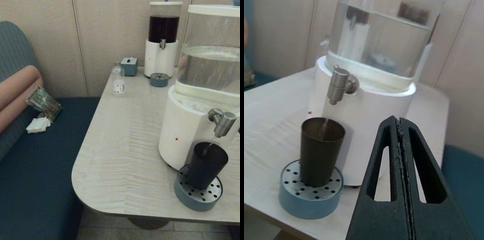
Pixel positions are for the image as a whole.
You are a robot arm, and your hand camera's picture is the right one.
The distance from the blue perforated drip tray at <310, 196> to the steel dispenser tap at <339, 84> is 8.1 inches.
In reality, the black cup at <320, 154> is 2.6 inches wide.
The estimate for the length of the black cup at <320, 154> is 5.2 inches.
